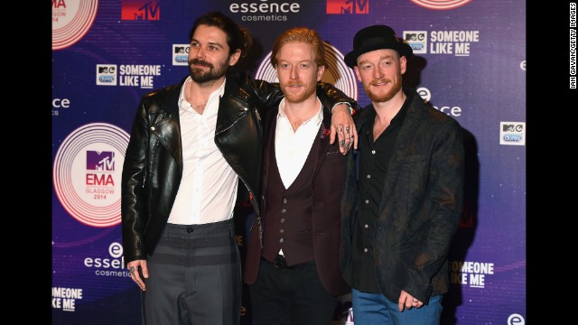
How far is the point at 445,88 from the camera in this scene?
14.0 feet

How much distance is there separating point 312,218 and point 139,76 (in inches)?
88.2

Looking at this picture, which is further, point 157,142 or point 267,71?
point 267,71

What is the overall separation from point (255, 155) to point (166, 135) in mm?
494

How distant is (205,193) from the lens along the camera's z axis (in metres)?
3.24

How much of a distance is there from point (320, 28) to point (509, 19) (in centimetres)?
132

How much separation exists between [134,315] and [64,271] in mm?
687

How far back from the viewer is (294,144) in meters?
3.23

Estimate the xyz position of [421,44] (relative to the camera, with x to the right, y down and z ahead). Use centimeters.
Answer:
(94, -84, 427)

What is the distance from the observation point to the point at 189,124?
10.9 ft

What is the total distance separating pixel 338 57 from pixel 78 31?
211 cm

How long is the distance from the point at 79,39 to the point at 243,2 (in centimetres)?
137

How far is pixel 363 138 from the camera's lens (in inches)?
124

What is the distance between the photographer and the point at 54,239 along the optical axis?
16.1 feet

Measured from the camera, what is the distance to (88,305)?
4875 millimetres

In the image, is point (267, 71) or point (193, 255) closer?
point (193, 255)

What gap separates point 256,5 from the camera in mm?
4512

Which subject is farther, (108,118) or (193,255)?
(108,118)

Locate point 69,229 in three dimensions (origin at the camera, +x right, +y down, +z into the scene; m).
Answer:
(-1.78, 0.55, 4.87)

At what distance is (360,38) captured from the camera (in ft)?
10.3

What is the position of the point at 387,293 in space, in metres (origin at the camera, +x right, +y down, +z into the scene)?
(0.48, 0.64, 2.91)
